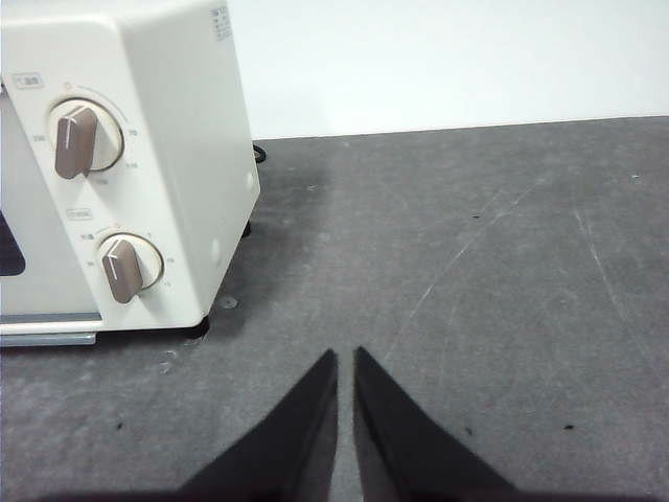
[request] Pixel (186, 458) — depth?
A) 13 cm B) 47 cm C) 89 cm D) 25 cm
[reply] D
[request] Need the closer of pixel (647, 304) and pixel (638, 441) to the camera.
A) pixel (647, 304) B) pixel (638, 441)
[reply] B
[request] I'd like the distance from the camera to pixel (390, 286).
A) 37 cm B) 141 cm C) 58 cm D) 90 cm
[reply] A
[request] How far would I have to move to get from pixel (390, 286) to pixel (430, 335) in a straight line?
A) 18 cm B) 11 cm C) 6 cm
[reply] C
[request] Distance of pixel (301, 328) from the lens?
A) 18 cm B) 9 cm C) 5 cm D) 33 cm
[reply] D
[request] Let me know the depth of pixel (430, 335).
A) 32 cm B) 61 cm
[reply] A
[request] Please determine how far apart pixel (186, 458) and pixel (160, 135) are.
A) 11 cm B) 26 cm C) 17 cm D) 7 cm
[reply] C
